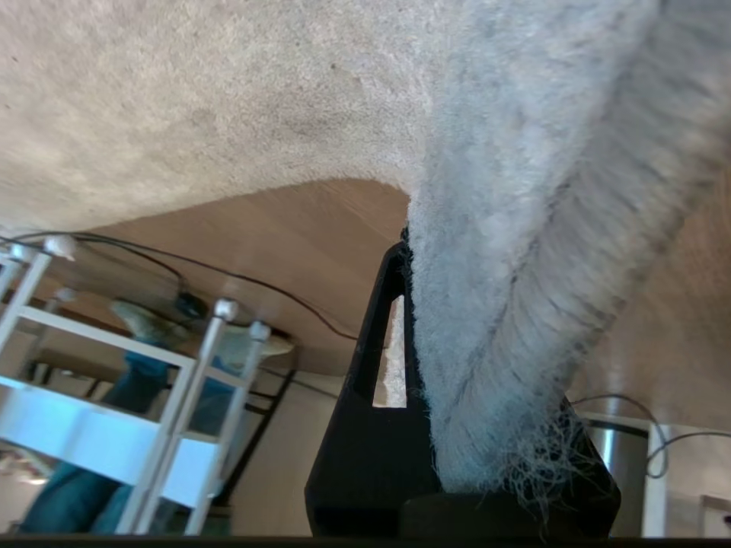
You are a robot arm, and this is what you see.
What distance is the spot at pixel (x=132, y=317) from the camera at? Report lengths in metres.
around 1.46 meters

Estimate the distance between the camera and the spot at pixel (x=255, y=452). Report lengths in metres.
around 1.76 meters

I'd like the distance from the camera to the spot at pixel (x=302, y=152). Report lengths in metres.
around 0.47 meters

